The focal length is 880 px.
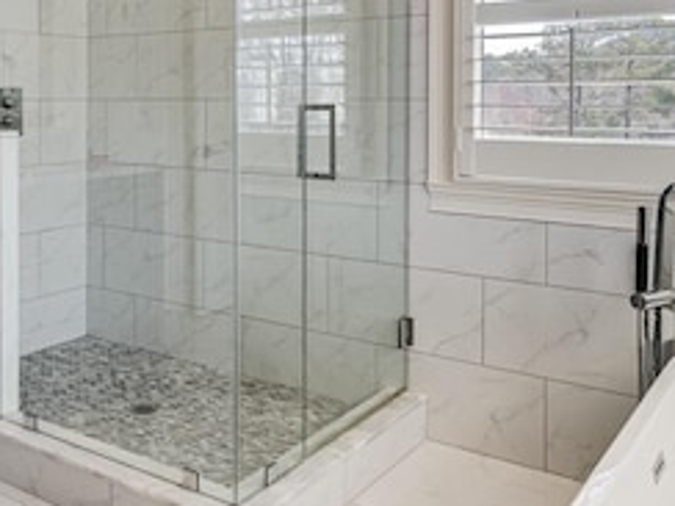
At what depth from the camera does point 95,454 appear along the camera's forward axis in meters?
2.61

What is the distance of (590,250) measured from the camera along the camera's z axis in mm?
3000

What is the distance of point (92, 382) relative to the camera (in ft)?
10.4

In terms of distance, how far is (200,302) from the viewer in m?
3.17

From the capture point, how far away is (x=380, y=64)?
3169 mm

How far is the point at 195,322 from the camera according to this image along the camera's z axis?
321 centimetres

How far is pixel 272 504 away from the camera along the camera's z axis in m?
2.38

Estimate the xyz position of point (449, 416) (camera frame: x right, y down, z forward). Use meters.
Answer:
(0.38, 0.59, 3.31)

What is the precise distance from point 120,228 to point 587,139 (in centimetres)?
177

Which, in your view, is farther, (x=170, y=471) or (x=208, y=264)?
(x=208, y=264)

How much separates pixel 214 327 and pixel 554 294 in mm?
1140

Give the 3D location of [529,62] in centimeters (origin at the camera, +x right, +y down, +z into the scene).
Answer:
(61, -63, 302)

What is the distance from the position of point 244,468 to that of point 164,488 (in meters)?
0.23

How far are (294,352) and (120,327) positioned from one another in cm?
96

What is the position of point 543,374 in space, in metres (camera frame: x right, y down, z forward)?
(0.66, 0.40, 3.11)

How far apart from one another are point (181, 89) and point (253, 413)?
1.30m

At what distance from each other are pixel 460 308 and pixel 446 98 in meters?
0.74

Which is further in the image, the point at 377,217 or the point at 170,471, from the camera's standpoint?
the point at 377,217

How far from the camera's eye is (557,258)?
306 centimetres

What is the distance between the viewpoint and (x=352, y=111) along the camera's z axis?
3.06m
